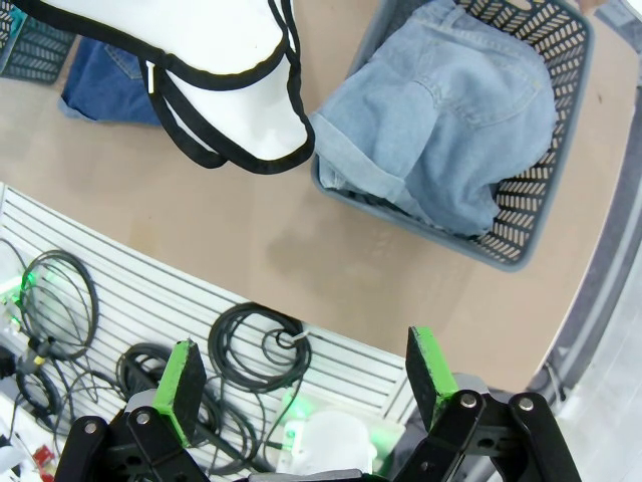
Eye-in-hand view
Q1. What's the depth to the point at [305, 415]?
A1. 63.2 cm

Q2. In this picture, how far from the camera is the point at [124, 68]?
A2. 38.1 cm

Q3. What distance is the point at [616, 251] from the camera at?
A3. 126.2 cm

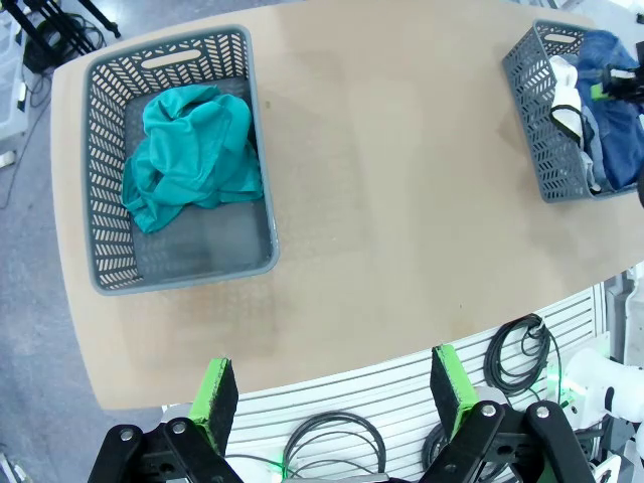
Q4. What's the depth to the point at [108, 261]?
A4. 39.5 cm

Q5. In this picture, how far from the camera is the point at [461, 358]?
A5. 67.2 cm

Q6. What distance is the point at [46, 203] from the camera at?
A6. 125.7 cm

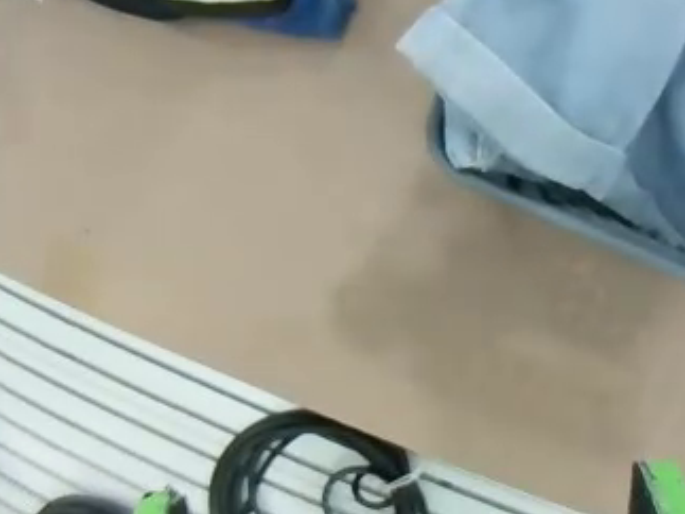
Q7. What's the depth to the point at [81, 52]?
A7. 46.4 cm

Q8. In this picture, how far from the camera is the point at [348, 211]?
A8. 44.4 cm

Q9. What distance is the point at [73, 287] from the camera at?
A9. 48.4 cm

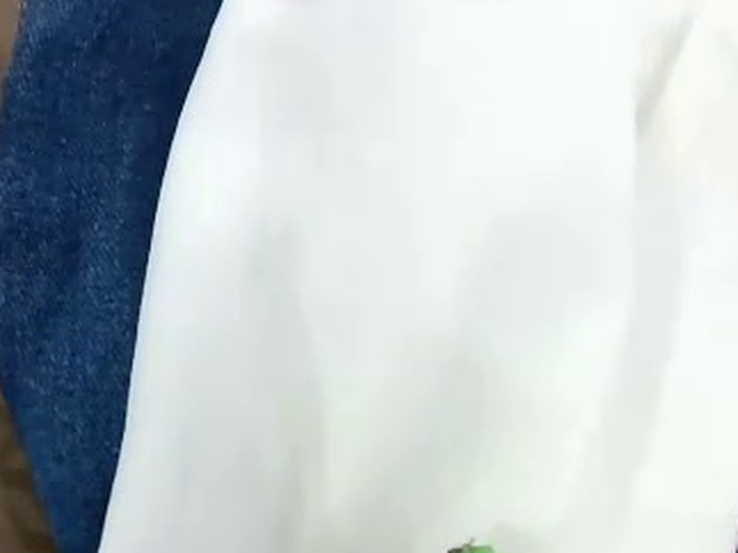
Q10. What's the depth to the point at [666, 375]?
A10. 18.1 cm

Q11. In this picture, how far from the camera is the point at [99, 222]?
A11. 16.0 cm

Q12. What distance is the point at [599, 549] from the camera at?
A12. 17.1 cm

